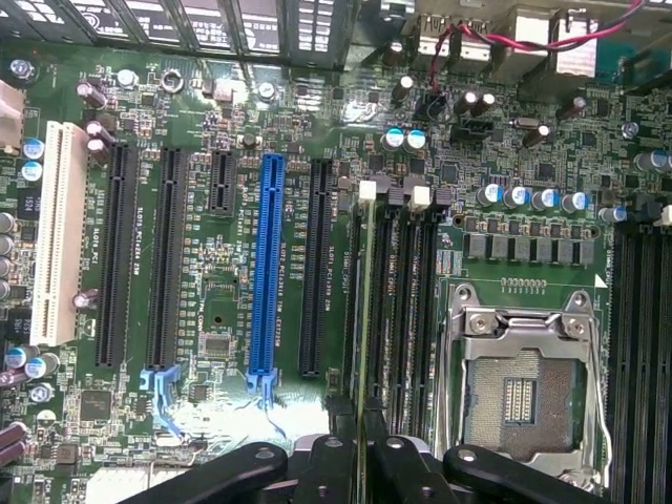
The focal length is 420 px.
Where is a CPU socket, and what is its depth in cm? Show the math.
Position in the image: (519, 389)
Opposite edges: (439, 381), (600, 390)
Apparent span = √((600 - 439)² + (390 - 381)²) = 161 px
Actual span ≈ 7.6 cm
Depth = focal length × actual span / apparent span = 420 × 7.6 / 161 = 19.8 cm
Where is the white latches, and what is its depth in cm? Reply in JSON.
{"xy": [368, 190], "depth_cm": 16.4}
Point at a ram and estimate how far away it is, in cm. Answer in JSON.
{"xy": [361, 315], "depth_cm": 17.7}
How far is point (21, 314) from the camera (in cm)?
16.3
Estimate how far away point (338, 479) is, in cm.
8.3
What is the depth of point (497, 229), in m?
0.19
